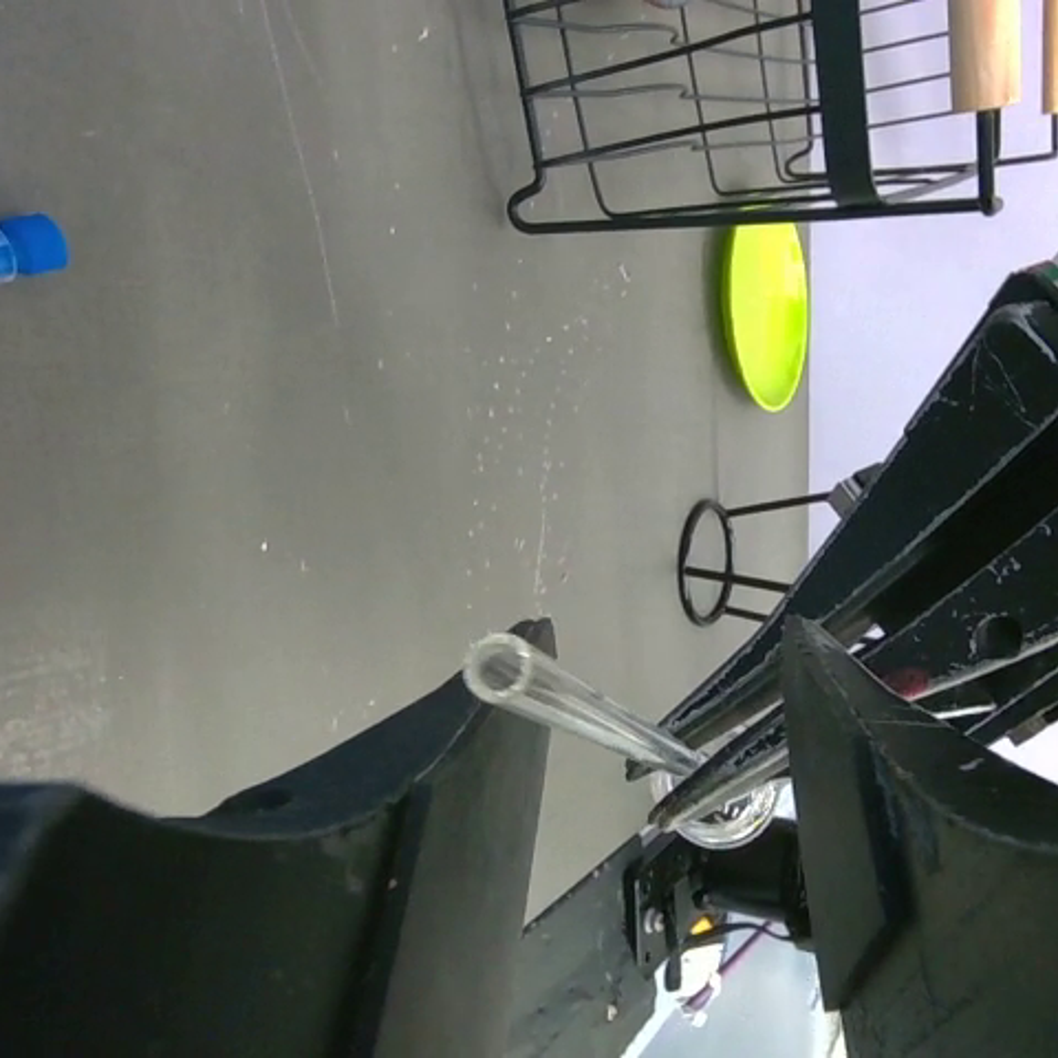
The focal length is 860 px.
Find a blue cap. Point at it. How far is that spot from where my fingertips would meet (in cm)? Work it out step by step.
Where the fingertips would meet: at (664, 641), depth ≈ 14.9 cm
Blue cap: at (38, 241), depth ≈ 19.3 cm
Ahead = object depth − fingertip depth = 19.3 − 14.9 = 4.4 cm
Right of the fingertips ≈ -14.2 cm
Down from the fingertips ≈ -8.5 cm
Distance = √(ahead² + right² + down²) = √(4.4² + (-14.2)² + (-8.5)²) = 17.1 cm
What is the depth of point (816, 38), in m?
0.263
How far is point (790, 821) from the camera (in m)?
0.548
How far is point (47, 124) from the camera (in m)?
0.204
